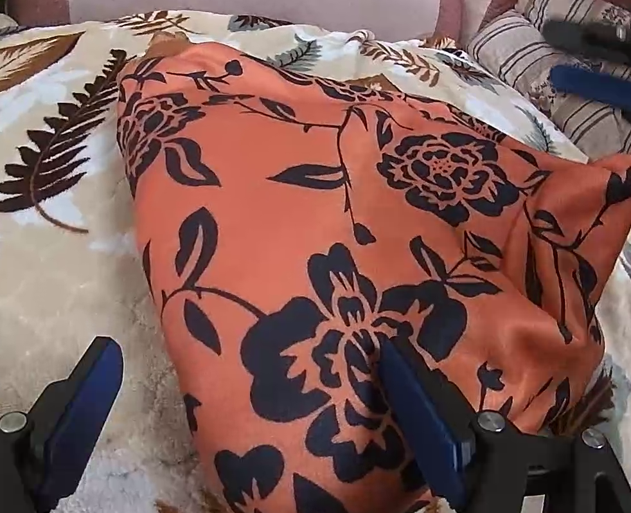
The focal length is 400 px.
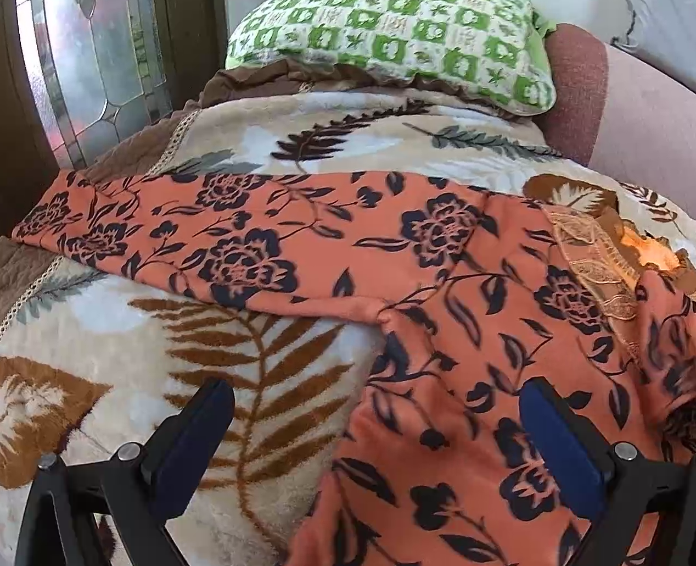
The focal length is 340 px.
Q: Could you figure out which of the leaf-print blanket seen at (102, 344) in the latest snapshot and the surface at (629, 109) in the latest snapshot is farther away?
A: surface at (629, 109) in the latest snapshot
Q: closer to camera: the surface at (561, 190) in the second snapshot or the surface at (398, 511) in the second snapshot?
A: surface at (398, 511) in the second snapshot
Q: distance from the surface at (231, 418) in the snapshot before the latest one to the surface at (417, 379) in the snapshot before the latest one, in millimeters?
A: 49
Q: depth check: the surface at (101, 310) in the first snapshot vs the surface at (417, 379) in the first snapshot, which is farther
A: surface at (101, 310) in the first snapshot
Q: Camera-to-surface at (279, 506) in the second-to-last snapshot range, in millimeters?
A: 87
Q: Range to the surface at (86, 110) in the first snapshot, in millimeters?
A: 241
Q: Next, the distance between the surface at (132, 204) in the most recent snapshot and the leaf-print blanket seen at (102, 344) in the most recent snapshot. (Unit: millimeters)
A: 156
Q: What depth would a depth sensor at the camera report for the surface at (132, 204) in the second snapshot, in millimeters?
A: 275
